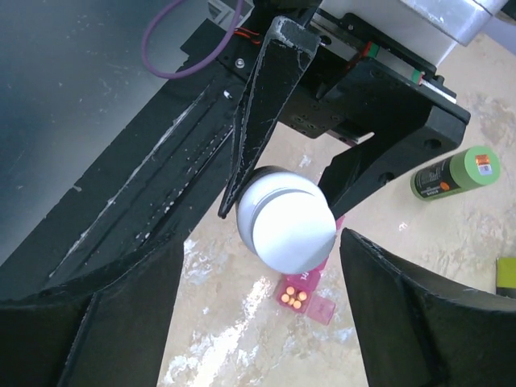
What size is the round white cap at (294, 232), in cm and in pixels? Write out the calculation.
Real size ≈ 3.8 cm
Endpoints: (256, 252), (331, 214)
Size in the image = sqrt((331 - 256)^2 + (252 - 214)^2) = 84 px
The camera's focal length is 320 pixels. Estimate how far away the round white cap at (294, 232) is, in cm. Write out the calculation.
Distance from the camera = focal length * real size / size in the image = 320 * 3.8 / 84 = 14.5 cm
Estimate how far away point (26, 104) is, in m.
0.40
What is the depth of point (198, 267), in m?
0.40
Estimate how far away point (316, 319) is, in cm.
40.7
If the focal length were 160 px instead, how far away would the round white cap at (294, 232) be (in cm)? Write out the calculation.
Distance from the camera = focal length * real size / size in the image = 160 * 3.8 / 84 = 7.2 cm
